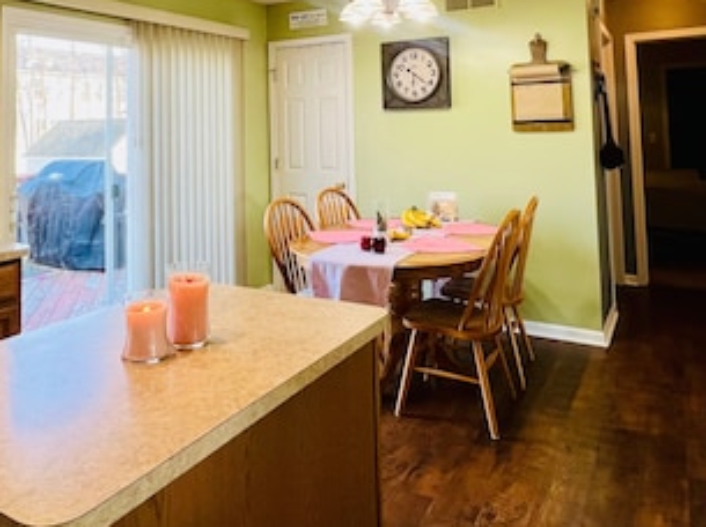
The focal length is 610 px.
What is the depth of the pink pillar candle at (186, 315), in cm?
123.7
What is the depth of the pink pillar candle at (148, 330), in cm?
117.5
